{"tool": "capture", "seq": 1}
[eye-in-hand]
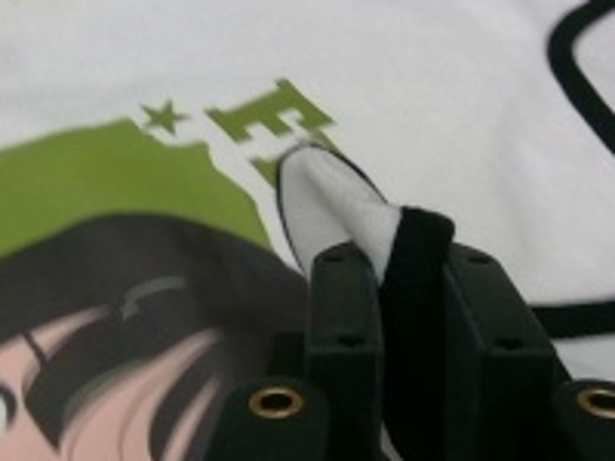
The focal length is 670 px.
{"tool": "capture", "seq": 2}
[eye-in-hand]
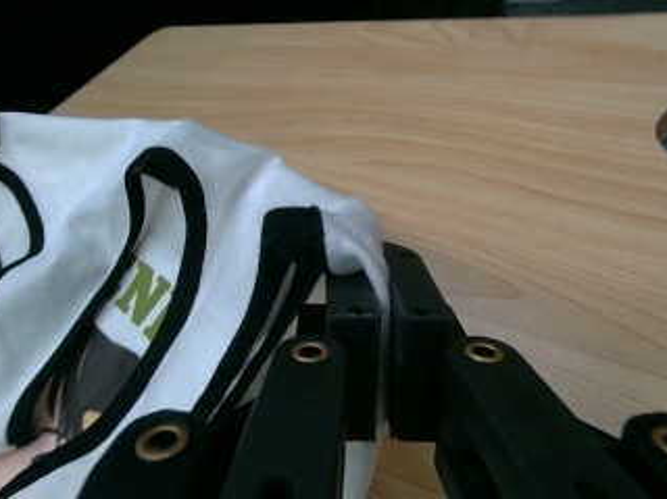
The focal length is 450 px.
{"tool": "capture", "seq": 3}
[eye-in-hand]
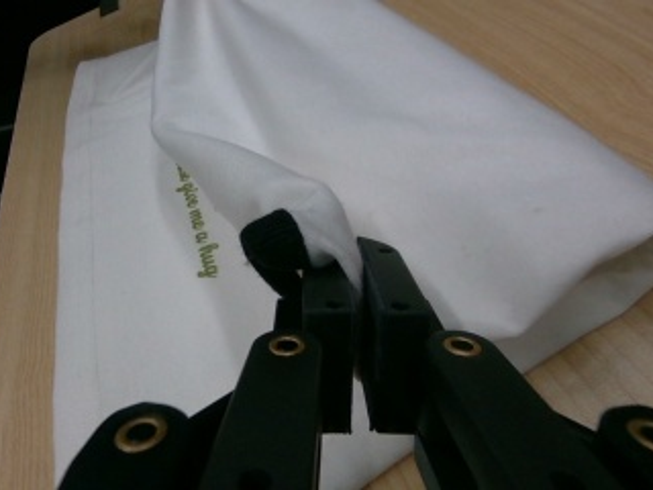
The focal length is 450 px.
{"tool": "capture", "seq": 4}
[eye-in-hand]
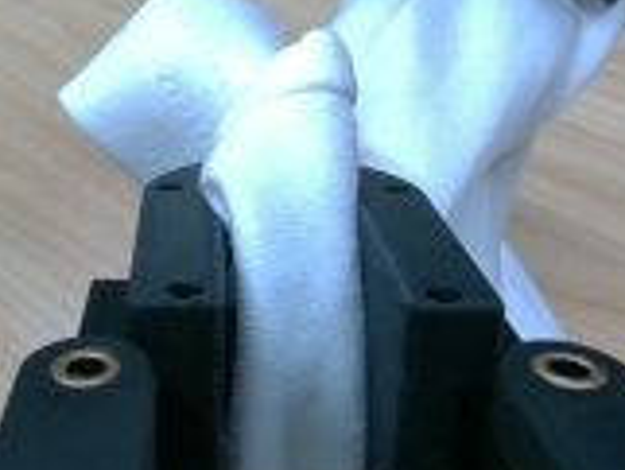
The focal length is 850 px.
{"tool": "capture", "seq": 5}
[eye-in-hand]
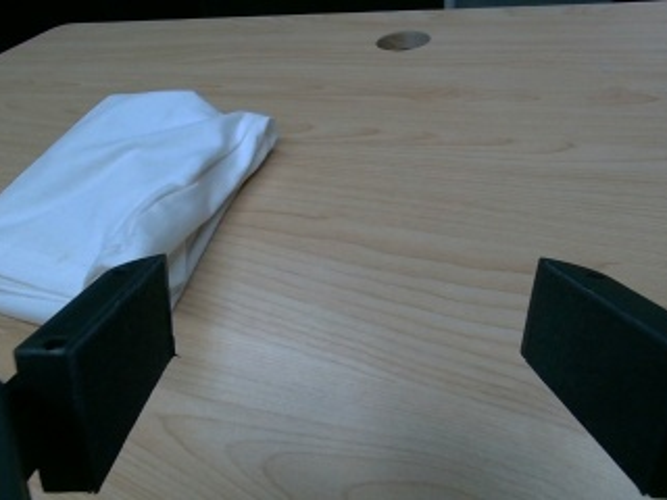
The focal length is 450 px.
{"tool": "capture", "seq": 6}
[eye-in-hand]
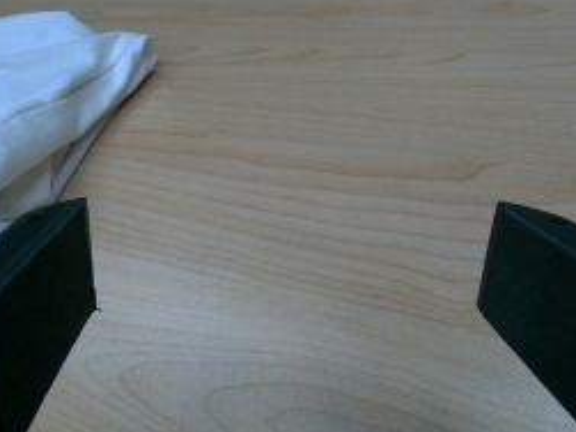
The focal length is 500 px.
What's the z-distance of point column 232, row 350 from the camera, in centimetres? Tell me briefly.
16.4cm, roughly.

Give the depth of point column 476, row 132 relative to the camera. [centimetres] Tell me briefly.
23.4cm from the camera.

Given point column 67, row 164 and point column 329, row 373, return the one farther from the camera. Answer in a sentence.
Point column 67, row 164 is more distant.

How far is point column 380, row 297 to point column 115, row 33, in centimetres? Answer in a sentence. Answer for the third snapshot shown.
It comes to 42.1cm.

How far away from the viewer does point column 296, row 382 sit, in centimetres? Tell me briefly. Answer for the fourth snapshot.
Close to 8.5cm.

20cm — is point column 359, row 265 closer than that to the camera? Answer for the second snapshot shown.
Yes.

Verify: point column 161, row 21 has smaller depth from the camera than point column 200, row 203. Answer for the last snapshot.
No.

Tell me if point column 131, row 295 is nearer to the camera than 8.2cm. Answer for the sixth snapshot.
No.

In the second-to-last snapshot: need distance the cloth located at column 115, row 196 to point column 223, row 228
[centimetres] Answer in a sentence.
The distance is about 6.1cm.

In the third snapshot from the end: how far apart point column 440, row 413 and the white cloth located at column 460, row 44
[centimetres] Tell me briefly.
~8.5cm

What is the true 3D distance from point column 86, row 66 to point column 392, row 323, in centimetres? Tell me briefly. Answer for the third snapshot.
~38.9cm

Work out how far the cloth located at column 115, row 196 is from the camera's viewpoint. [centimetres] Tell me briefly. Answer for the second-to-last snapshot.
About 24.1cm.

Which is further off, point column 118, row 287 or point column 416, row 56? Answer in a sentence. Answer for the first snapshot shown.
My answer is point column 416, row 56.

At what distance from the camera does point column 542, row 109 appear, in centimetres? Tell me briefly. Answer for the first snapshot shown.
Depth: 19.9cm.

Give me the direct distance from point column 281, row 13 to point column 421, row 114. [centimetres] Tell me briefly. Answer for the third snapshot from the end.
About 31.7cm.

